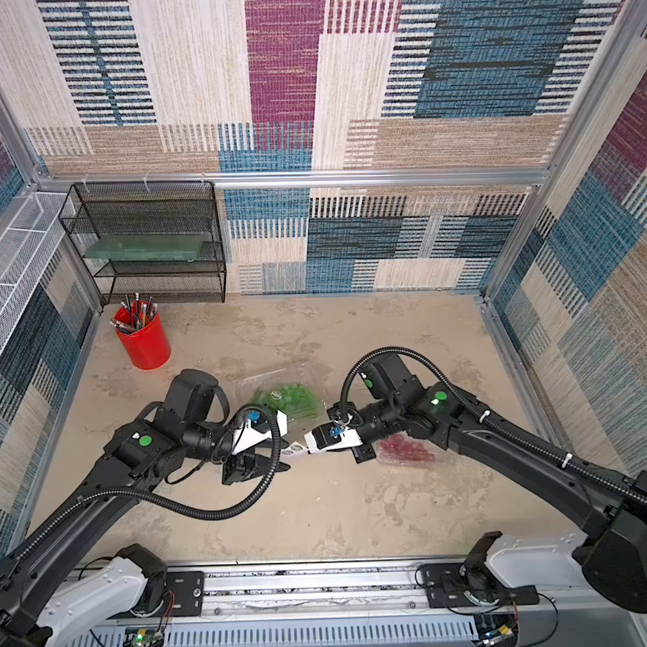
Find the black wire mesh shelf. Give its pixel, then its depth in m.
(134, 238), 1.092 m
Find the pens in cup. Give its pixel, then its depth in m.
(136, 315), 1.013 m
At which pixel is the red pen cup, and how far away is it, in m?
(140, 329), 0.972 m
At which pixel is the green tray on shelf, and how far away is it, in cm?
(116, 247), 100.0 cm
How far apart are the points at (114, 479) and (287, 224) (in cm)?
79.1
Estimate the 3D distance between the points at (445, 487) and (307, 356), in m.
0.448
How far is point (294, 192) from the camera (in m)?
1.016
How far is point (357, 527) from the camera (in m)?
0.825
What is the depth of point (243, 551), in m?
0.796
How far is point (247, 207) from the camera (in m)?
1.047
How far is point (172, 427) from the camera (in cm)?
56.5
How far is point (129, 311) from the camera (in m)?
0.992
